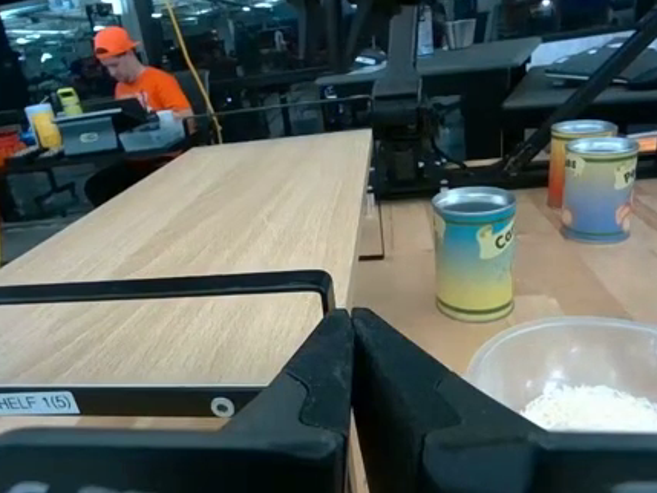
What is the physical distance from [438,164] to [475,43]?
870 millimetres

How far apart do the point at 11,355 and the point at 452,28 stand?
1530 millimetres

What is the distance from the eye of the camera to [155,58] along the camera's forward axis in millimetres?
3296

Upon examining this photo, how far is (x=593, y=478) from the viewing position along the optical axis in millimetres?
37

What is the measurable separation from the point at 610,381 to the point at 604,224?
0.263m

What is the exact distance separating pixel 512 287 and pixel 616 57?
421 mm

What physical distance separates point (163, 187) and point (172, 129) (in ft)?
6.101

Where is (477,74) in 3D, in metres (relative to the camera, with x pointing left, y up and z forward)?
(-0.316, 0.369, 1.072)

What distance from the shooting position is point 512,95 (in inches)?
43.55

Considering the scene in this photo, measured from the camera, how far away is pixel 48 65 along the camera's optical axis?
10.623 ft

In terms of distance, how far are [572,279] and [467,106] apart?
0.713 metres

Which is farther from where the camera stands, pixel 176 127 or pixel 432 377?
pixel 176 127

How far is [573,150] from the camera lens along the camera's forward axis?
0.525 meters

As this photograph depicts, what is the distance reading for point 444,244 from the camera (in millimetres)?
421

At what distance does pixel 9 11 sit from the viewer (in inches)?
122.11

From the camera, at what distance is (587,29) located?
3.578m

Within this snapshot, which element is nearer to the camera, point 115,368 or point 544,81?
point 115,368

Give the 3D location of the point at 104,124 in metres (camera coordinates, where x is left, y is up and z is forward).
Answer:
(0.912, 0.496, 1.957)

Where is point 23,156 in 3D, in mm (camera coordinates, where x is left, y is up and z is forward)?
(1212, 356, 1886)

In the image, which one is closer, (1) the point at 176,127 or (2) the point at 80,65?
(1) the point at 176,127

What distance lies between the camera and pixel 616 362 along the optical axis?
32.2 centimetres

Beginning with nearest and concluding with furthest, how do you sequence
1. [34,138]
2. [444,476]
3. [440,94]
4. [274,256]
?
[444,476]
[274,256]
[440,94]
[34,138]

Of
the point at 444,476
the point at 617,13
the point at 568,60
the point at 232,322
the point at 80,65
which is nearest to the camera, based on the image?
the point at 444,476
